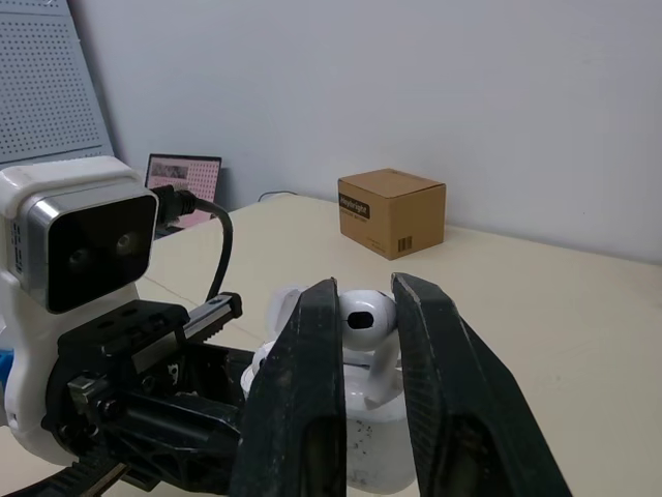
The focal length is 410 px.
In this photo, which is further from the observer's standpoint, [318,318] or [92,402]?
[92,402]

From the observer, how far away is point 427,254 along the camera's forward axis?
0.579 m

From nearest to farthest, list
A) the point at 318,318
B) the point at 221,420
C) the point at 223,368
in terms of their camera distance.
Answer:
1. the point at 318,318
2. the point at 221,420
3. the point at 223,368

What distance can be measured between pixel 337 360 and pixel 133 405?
9.8 centimetres

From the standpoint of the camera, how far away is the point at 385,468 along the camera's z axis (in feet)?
0.330

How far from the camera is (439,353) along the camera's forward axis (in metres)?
0.066

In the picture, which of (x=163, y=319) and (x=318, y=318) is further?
(x=163, y=319)

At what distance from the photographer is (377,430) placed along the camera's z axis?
0.319 ft

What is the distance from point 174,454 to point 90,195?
0.086m

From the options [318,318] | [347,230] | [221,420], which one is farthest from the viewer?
[347,230]

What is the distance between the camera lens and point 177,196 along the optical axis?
175mm

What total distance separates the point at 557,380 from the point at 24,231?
37.9 centimetres

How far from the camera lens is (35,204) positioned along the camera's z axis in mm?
122

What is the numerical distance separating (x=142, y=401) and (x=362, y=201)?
1.627 ft

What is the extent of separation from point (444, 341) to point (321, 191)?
2.537ft

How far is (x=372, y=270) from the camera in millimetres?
547

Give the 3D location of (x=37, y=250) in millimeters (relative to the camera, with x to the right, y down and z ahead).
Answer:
(-91, 0, 123)

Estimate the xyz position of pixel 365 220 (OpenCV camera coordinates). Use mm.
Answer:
(47, -46, 600)

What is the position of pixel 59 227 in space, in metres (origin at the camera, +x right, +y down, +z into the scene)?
(-0.084, -0.007, 0.122)

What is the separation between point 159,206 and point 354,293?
0.107 m

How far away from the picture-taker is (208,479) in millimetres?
113

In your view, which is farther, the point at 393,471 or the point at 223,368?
the point at 223,368

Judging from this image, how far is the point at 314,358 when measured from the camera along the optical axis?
65 millimetres
